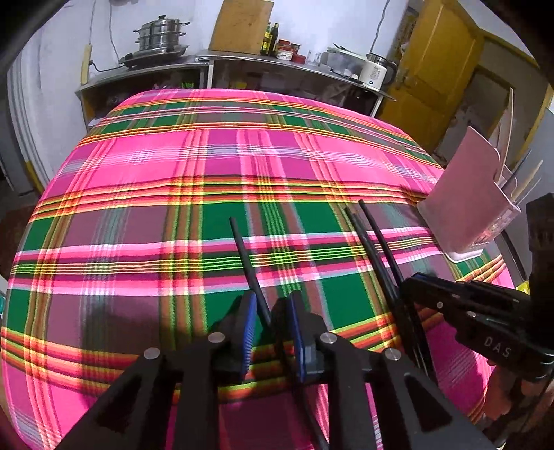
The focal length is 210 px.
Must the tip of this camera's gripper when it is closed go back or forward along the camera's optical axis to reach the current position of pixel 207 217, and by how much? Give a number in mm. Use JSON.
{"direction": "forward", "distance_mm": 26}

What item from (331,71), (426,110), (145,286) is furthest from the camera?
(426,110)

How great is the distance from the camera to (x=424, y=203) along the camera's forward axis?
0.766ft

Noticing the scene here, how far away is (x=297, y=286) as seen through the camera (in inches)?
5.52

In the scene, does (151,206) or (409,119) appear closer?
(151,206)

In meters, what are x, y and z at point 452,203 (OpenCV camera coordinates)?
(0.214, -0.046, 0.186)

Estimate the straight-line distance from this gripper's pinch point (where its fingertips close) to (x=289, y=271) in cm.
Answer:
2.3

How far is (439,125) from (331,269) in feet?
6.906

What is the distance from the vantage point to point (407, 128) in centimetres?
128.0

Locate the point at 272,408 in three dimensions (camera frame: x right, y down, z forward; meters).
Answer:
(-0.001, 0.093, 0.093)

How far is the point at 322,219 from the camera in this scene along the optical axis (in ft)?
0.597

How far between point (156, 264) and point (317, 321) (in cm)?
10.6

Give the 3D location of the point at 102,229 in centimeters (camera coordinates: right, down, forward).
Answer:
(-13.6, -1.0, 12.8)

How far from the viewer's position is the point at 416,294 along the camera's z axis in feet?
0.452

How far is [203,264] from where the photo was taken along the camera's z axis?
0.442ft

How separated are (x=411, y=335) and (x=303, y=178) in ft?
0.587

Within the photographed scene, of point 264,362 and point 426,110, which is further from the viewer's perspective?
point 426,110

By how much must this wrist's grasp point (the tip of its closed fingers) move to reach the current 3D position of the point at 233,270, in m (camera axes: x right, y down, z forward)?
(-0.026, -0.016, 0.007)

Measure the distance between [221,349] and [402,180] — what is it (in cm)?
32.1

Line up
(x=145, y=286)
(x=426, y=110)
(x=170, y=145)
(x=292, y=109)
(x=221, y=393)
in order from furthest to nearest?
(x=426, y=110) → (x=292, y=109) → (x=170, y=145) → (x=145, y=286) → (x=221, y=393)

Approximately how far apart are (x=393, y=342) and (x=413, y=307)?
0.038m

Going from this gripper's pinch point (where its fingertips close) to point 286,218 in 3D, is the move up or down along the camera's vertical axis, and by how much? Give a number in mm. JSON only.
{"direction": "up", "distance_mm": 54}

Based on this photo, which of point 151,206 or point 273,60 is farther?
point 273,60

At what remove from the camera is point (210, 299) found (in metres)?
0.123

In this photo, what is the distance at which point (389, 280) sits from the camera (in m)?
0.156

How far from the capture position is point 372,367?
6.5cm

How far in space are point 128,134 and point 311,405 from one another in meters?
0.343
